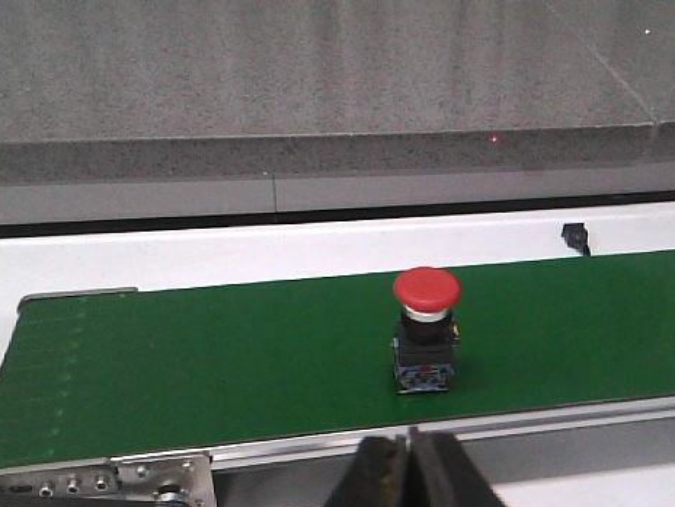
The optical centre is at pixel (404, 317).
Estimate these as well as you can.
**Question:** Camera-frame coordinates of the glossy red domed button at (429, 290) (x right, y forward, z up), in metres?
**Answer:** (0.015, 0.408, 0.015)

